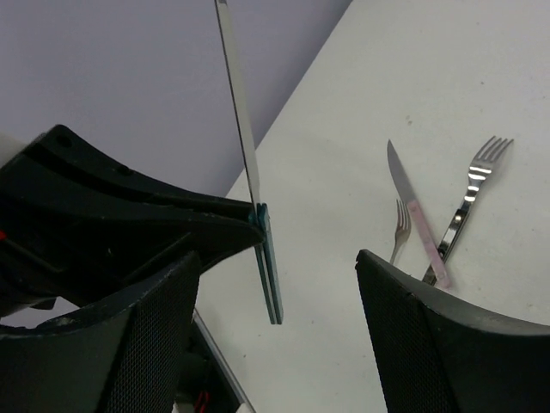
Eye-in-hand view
Input: Suppose a gust pushed the pink-handled knife located at (401, 182) leftward in the camera's view. Would that bring it nearer to the plain metal fork located at (484, 163) side to side?
Output: no
Input: To touch the pink-handled knife located at (401, 182) and then the plain metal fork located at (484, 163), should the gripper travel to the left or right?
Output: right
Input: For the all-silver fork located at (404, 218) to come early in a sideways sweep across the picture, which side should the sweep start on, left or right?
Output: right
